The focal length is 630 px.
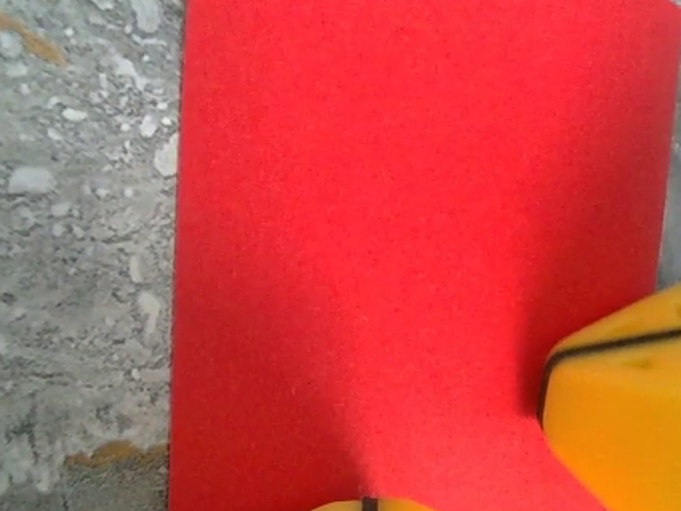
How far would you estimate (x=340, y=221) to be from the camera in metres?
0.09

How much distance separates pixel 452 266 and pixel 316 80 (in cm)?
3.4

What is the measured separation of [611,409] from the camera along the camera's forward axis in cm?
9.1

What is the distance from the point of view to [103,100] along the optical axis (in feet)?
0.24

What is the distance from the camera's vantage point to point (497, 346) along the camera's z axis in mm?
103

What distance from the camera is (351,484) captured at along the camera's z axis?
89 mm

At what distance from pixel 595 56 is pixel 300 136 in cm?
6.1

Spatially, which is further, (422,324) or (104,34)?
(422,324)

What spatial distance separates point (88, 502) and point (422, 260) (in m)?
0.06

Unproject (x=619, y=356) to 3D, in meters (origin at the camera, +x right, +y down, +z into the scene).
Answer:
(0.043, 0.016, 0.095)

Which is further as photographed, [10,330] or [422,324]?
[422,324]

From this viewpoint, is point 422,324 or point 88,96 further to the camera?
point 422,324

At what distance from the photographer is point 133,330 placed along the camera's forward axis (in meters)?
0.08

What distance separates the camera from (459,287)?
9.8 cm

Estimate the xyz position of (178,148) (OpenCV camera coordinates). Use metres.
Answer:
(-0.020, -0.013, 0.078)

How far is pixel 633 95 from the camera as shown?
0.387ft

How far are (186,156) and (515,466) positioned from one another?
7.4 cm

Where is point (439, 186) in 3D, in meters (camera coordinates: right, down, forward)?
(0.015, -0.010, 0.096)

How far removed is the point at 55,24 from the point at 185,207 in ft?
0.08

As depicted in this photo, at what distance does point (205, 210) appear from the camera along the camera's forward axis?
0.08 m
